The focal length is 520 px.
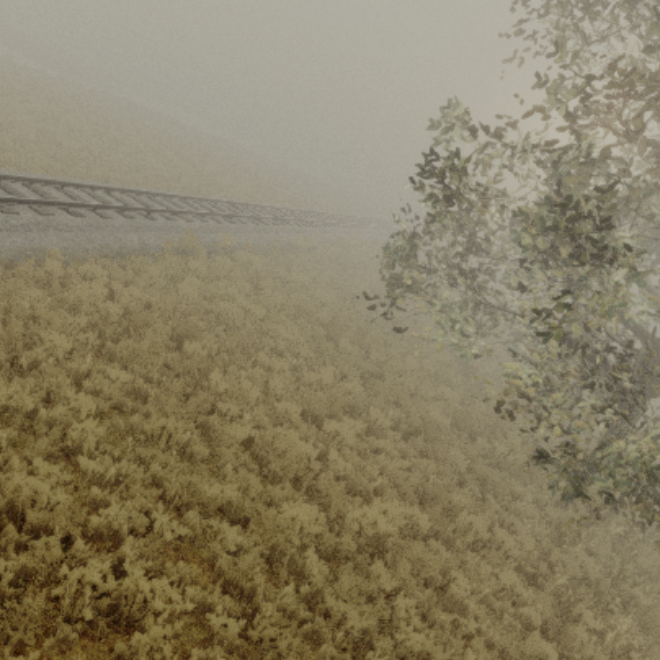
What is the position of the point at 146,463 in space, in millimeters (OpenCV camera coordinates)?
(-2677, 1931, 7228)

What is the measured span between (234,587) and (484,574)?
4.54m

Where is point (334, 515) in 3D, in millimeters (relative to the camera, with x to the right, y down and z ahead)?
(22, 2797, 7831)

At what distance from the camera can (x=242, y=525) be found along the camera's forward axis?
746cm

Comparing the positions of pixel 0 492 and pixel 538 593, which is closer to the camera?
pixel 0 492

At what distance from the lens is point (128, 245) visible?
14.0 metres

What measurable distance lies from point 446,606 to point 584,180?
676cm

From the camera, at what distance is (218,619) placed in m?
5.51

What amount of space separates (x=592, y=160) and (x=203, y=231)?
13.4m

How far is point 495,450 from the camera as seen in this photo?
1356 cm

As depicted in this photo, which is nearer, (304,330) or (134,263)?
(134,263)

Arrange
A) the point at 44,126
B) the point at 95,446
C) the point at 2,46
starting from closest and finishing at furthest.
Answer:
the point at 95,446
the point at 44,126
the point at 2,46

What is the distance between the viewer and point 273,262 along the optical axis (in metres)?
21.0

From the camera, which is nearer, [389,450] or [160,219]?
[389,450]

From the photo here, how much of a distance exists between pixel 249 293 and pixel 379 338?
16.2ft

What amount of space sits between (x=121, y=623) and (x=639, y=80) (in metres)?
9.42

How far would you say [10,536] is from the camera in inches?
205

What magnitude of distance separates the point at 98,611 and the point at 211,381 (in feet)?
16.6

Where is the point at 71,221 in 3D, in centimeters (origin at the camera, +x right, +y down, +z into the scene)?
(-681, -284, 1305)

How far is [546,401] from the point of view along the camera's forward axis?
9768mm

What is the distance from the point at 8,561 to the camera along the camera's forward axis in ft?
15.8

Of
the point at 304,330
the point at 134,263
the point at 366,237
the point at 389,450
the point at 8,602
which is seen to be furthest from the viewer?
the point at 366,237

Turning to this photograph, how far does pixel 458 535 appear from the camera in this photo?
9.73 meters
